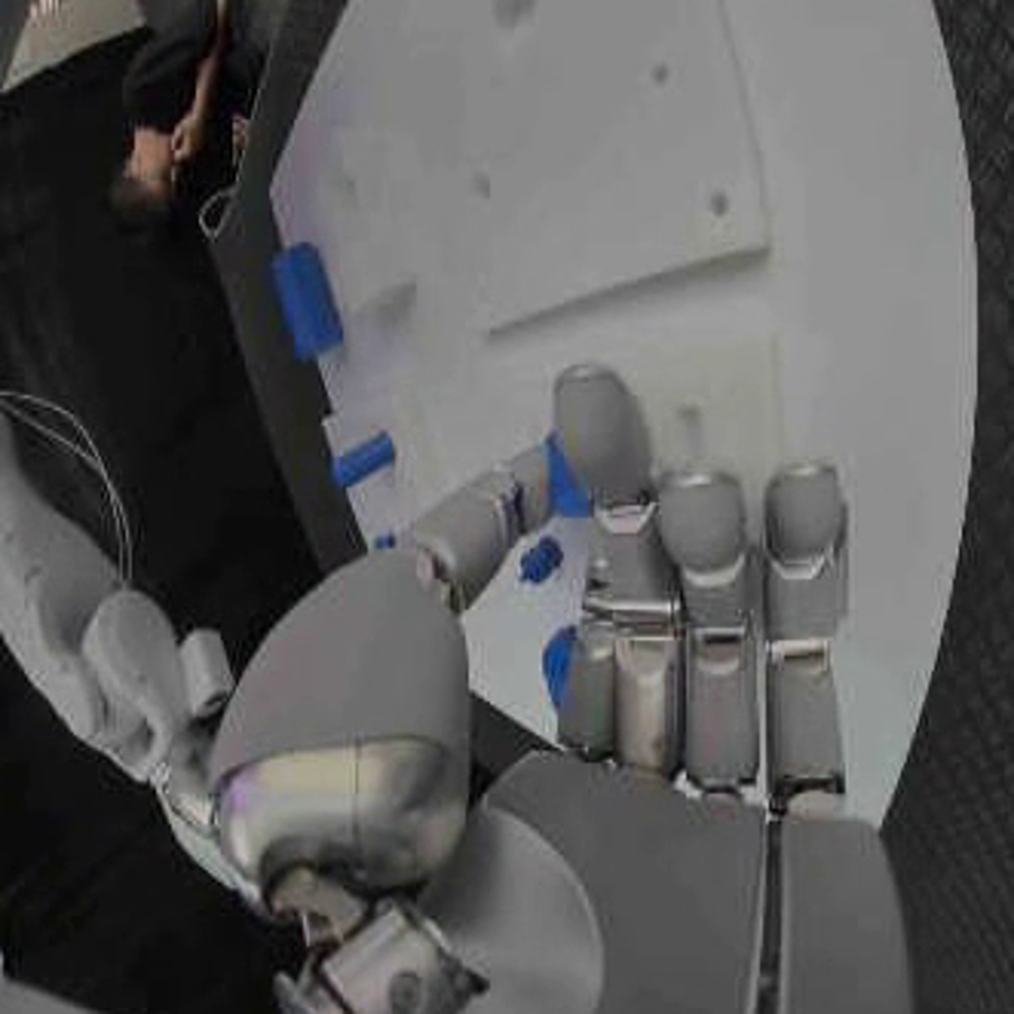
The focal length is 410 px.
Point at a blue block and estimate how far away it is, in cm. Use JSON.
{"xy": [307, 301], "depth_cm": 22.0}
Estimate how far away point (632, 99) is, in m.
0.085
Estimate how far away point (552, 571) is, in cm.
19.8
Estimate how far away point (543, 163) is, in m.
0.109
